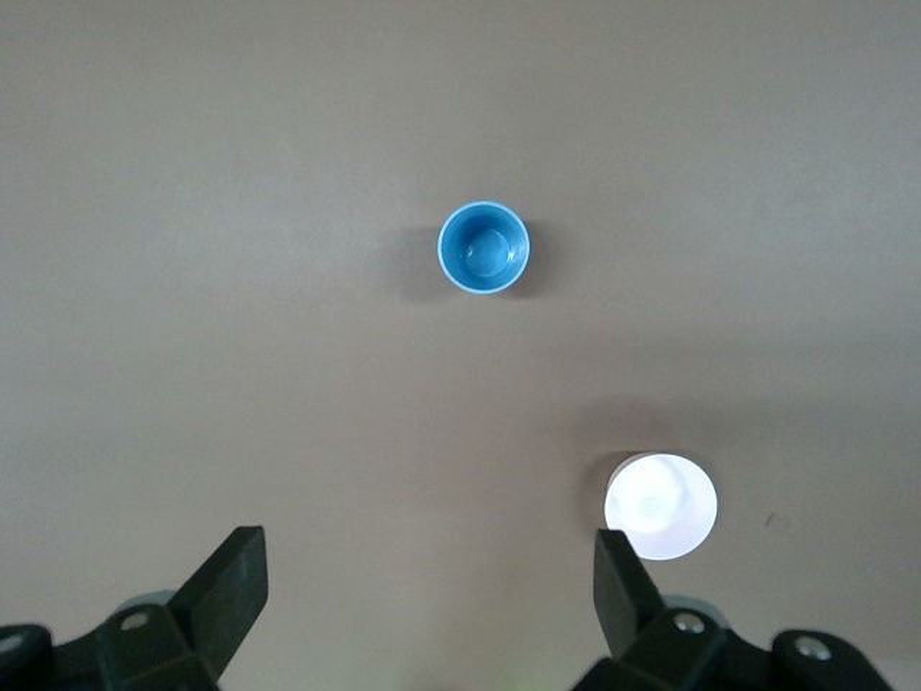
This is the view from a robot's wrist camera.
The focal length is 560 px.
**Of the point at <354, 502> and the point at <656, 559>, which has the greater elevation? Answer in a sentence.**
The one that's higher is the point at <656, 559>.

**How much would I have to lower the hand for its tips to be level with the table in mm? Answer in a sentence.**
To bring its tips level with the table, the hand must descend 461 millimeters.

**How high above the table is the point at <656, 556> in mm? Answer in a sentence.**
Relative to the table, the height of the point at <656, 556> is 26 millimeters.

